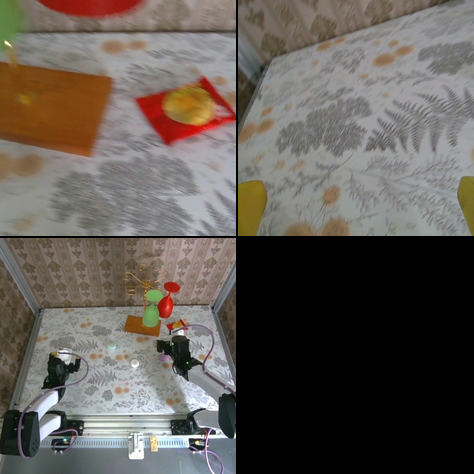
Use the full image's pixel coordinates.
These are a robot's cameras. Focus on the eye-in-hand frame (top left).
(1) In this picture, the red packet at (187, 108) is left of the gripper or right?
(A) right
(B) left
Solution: A
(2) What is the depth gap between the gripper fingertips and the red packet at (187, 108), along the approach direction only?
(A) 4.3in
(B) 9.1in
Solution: B
